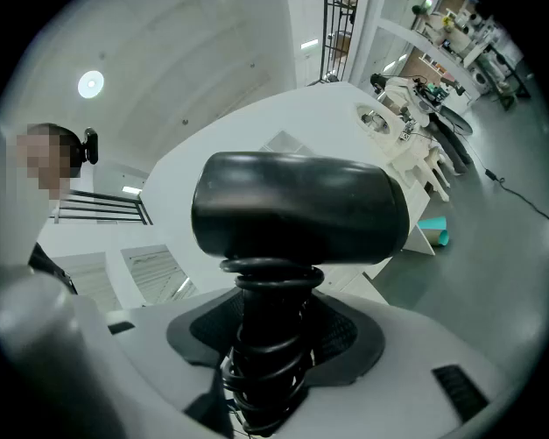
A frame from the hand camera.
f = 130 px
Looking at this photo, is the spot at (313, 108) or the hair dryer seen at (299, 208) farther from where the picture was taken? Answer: The spot at (313, 108)
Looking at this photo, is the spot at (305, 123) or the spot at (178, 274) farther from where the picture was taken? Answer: The spot at (178, 274)
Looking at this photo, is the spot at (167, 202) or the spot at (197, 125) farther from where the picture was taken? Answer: The spot at (197, 125)
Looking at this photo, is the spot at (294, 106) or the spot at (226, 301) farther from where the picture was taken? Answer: The spot at (294, 106)
